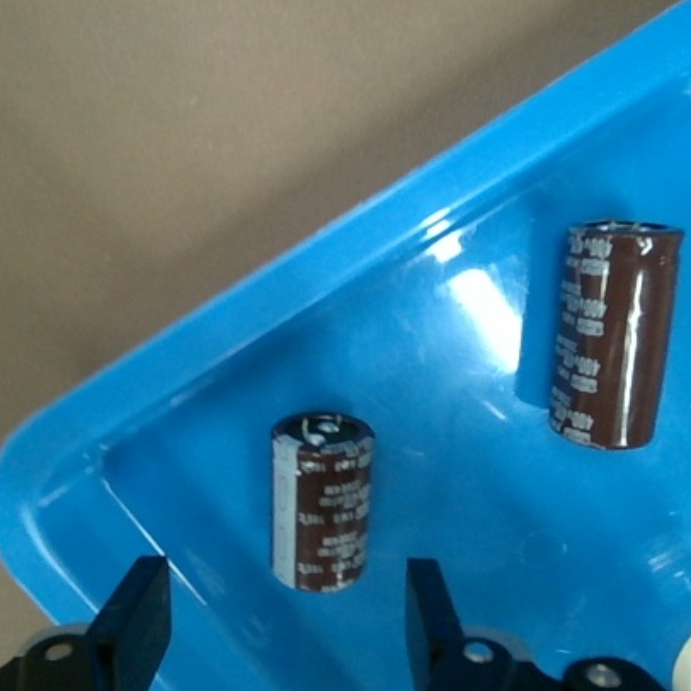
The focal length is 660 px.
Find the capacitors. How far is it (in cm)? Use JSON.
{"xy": [325, 502], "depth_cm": 18.4}
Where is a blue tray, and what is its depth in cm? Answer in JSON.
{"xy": [339, 273], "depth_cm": 16.4}
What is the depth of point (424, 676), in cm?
13.0
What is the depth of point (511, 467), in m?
0.218
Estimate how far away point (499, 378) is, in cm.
20.8
